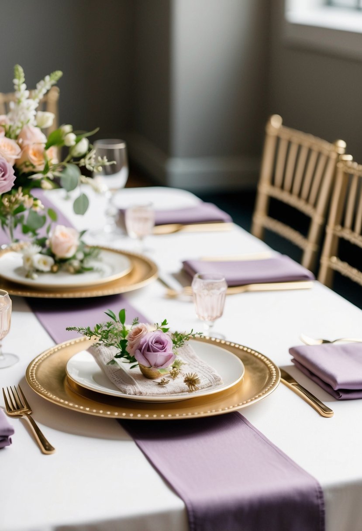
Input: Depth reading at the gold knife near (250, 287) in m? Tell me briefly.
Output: Its depth is about 1.92 m.
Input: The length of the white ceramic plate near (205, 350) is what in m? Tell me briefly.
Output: I make the white ceramic plate near (205, 350) about 0.23 m.
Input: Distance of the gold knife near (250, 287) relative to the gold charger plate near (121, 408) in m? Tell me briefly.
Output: Around 0.57 m, point to point.
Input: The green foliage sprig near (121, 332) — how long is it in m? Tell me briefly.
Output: Roughly 0.17 m.
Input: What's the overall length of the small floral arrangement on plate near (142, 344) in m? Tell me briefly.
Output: around 0.17 m
